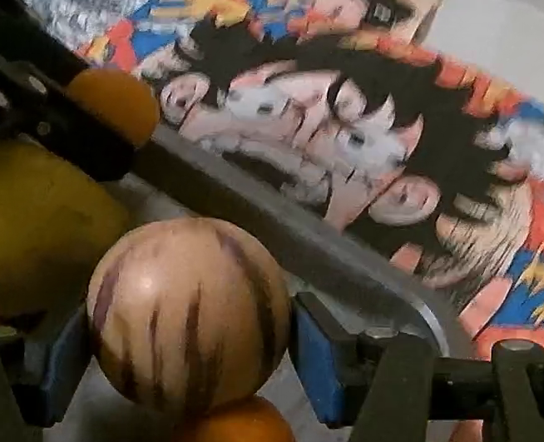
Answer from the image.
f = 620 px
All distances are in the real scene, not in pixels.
The straight-line distance between the spot at pixel (148, 366) and the spot at pixel (147, 269) is 20 millimetres.
From the viewpoint of this photo, the spot at pixel (123, 97) is 212 millimetres away.
The camera depth at the spot at pixel (148, 366) is 123 millimetres.
